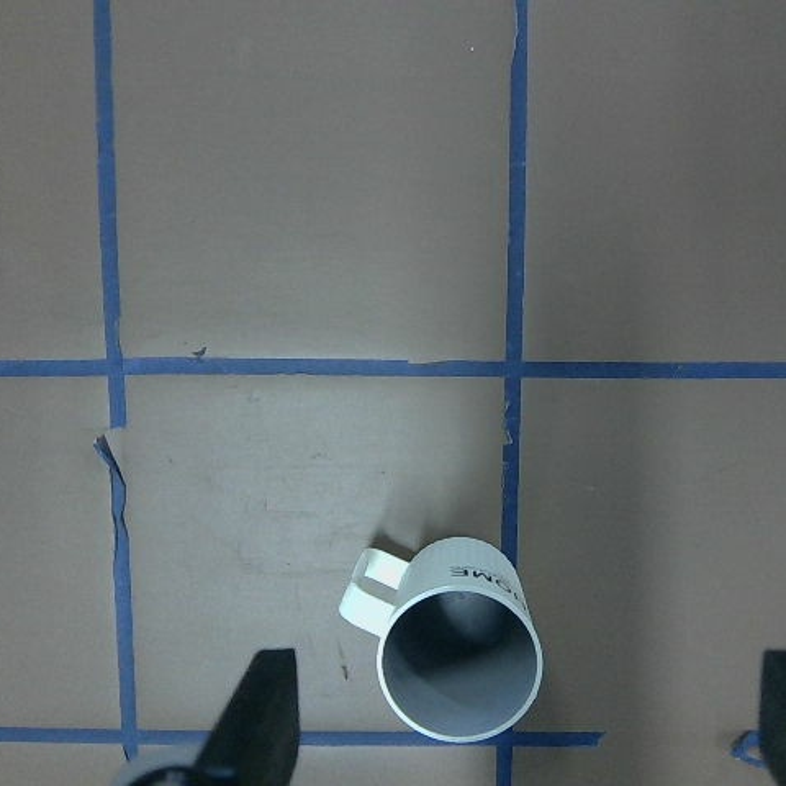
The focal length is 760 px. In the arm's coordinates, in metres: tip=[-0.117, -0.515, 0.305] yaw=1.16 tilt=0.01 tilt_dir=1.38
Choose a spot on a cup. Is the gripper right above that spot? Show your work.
Cup: at (447, 613)
Spot straight below the gripper: (480, 437)
Error right in the picture ~ -0.021 m
Error up in the picture ~ -0.110 m
Picture right, in the arm's axes = (cos(yaw), sin(yaw)) = (cos(1.16), sin(1.16)) = (0.399, 0.917)
Picture up, in the arm's axes = (-sin(yaw), cos(yaw)) = (-0.917, 0.399)
Move = error right * picture right + error up * picture up = -0.021 * (0.399, 0.917) + (-0.110) * (-0.917, 0.399) = (0.092, -0.063) m
Goal = tip + move = (-0.117, -0.515) + (0.092, -0.063) = (-0.025, -0.578) m
Length of the move = sqrt(0.092**2 + (-0.063)**2) = 0.112 m
Lined up (within 0.02 m)? 0.112 >= 0.02, so no
